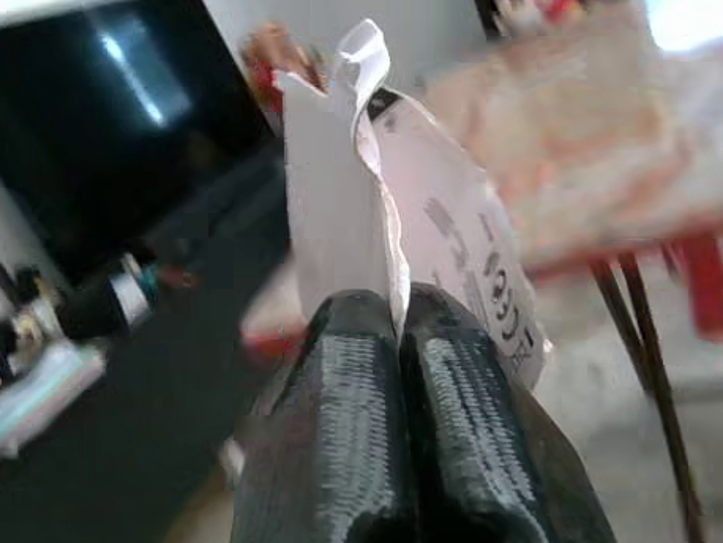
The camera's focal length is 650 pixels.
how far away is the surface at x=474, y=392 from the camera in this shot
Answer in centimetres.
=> Roughly 6.6cm.
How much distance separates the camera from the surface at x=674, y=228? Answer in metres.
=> Roughly 0.382m.
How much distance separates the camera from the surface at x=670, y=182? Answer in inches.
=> Roughly 16.9in.
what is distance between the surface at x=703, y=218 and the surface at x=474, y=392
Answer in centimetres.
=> Roughly 36.4cm.
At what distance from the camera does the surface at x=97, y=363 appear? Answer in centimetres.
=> Roughly 105.8cm.
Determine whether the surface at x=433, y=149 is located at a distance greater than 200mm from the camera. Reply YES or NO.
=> NO.
